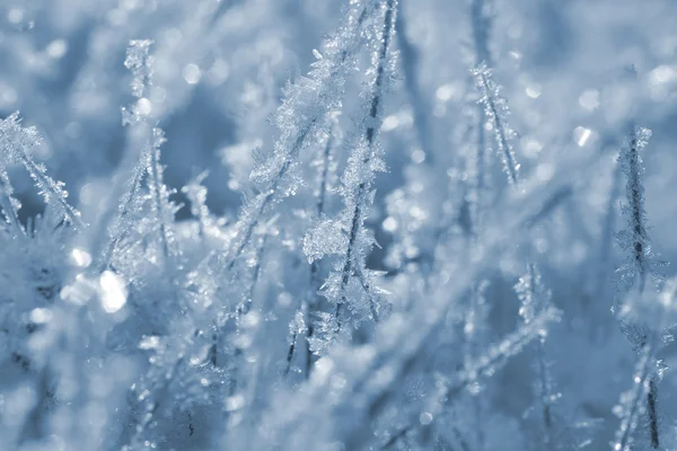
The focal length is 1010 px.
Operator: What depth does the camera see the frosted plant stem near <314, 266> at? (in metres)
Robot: 0.189 meters.
